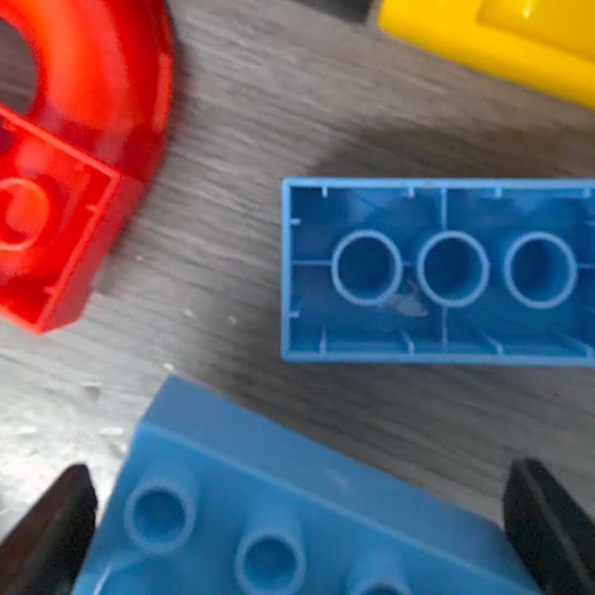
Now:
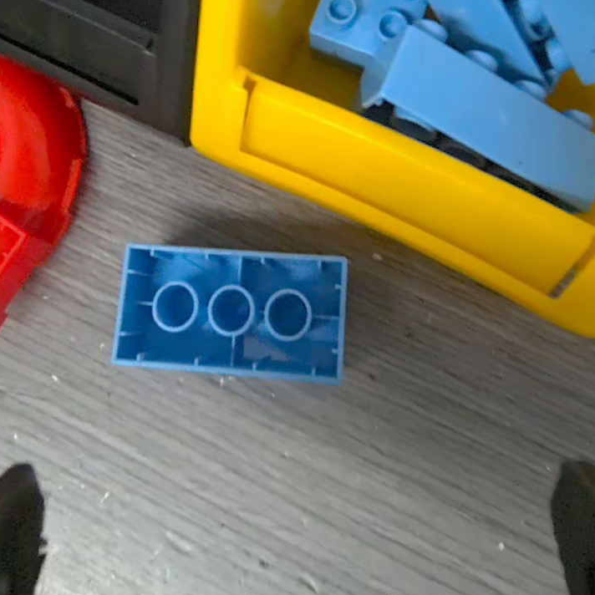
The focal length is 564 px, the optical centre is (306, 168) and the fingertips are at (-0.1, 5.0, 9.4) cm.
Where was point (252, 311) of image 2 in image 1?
[486, 268]
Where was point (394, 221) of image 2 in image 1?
out of view
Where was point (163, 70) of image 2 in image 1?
out of view
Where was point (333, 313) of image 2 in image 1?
out of view
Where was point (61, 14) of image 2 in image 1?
out of view
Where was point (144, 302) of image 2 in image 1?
[316, 263]
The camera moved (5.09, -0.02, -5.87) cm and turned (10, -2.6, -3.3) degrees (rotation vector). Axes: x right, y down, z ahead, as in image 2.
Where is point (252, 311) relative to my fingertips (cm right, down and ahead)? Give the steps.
In image 1: (486, 268)
Lens distortion: small
Without the rotation = (486, 268) rotated by (-10, 2.6, 3.3) degrees = (515, 388)
Disparity in x = 515 - 252 = 263 px
Pixels from centre = 515 - 306 = 209 px
Depth = (focal length × move right - pixels from centre × move ahead) / disparity = (564 × 5.09 - 209 × (-5.87)) / 263 = (2870.76 - (-1226.83)) / 263 = 4097.59 / 263 = 15.6 cm
Right of the camera ≈ -1.5 cm
Down from the camera ≈ 3.7 cm
From the fingertips = (right, down, depth) - fingertips = (-1.5, 3.7, 15.6) - (-0.1, 5.0, 9.4) = (-1.4, -1.3, 6.2) cm
Would closing now pinch that exact spot? no
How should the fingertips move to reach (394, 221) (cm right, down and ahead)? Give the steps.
In image 1: out of view, so can't triangulate
Estimated depth ≈ 14.8 cm
Right of the camera = (x - centre x) × depth / focal length = (394 - 306) × 14.8 / 564 = 2.3 cm
Down from the camera = (y - centre y) × depth / focal length = (221 - 168) × 14.8 / 564 = 1.4 cm
From the fingertips = (right, down, depth) - fingertips = (2.3, 1.4, 14.8) - (-0.1, 5.0, 9.4) = (2.4, -3.6, 5.4) cm
Would closing now pinch that exact spot? no
